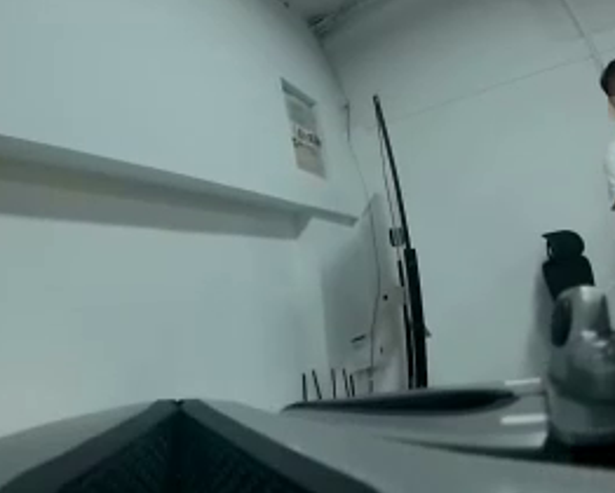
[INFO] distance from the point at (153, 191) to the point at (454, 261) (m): 1.8
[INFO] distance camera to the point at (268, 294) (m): 1.7
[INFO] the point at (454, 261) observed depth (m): 2.3
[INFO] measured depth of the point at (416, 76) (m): 2.4
